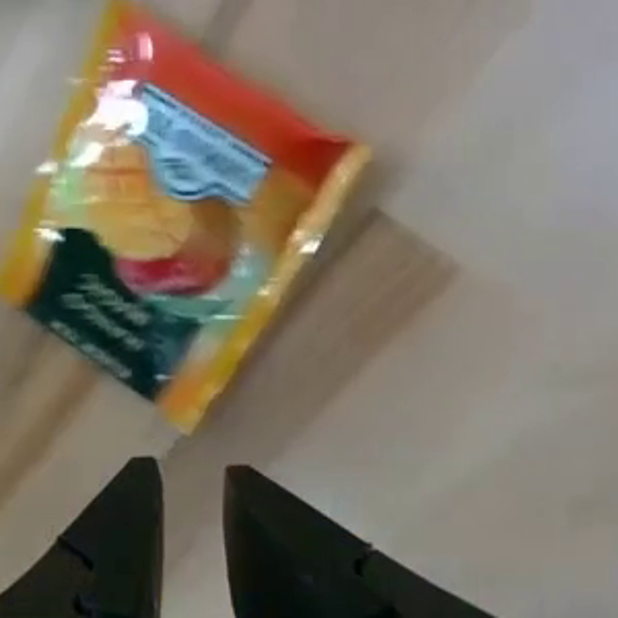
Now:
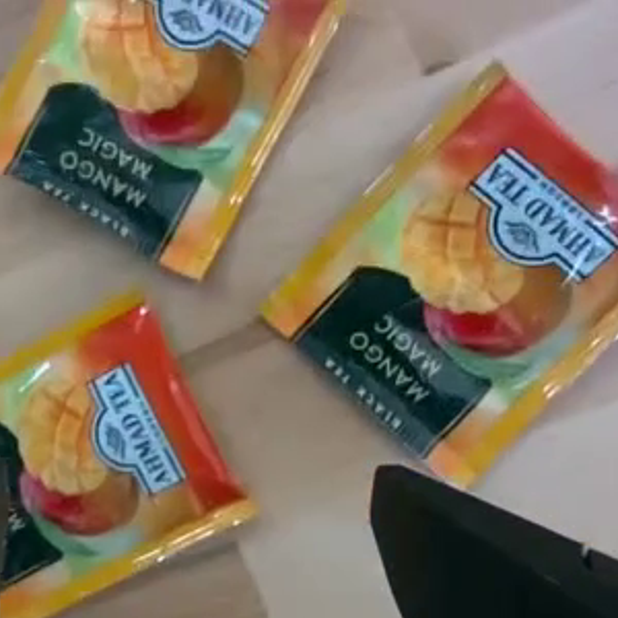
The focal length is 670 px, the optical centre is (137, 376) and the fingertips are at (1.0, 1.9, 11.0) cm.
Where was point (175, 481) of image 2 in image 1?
[263, 173]
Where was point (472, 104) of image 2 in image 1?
out of view
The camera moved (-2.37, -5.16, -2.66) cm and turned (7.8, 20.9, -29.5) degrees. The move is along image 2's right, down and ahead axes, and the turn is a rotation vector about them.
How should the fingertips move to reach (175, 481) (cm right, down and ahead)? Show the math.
Same point in image 1: (263, 173)
Lens distortion: small
With the camera's turn undone = (263, 173) rotated by (-7.8, -20.9, 29.5) degrees = (84, 293)
Shift in y = 293 - 481 = -188 px
Pixels from centre = 293 - 376 = -83 px
Depth = (focal length * move down - pixels from centre * move ahead) / shift = (670 * (-5.16) - (-83) * (-2.66)) / (-188) = (-3457.2 - 220.78) / (-188) = -3677.98 / (-188) = 19.6 cm
Right of the camera = (x - centre x) * depth / focal length = (175 - 137) * 19.6 / 670 = 1.1 cm
Down from the camera = (y - centre y) * depth / focal length = (481 - 376) * 19.6 / 670 = 3.1 cm
Offset = (right, down, depth) - fingertips = (1.1, 3.1, 19.6) - (1.0, 1.9, 11.0) = (0.1, 1.2, 8.6) cm
Between the fingers? no
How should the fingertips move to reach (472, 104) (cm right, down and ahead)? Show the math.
Same point in image 1: out of view, so can't triangulate
Depth: about 17.7 cm
Right of the camera: about 9.0 cm
Down from the camera: about -7.3 cm
Offset = (right, down, depth) - fingertips = (9.0, -7.3, 17.7) - (1.0, 1.9, 11.0) = (8.0, -9.2, 6.7) cm
Between the fingers? no
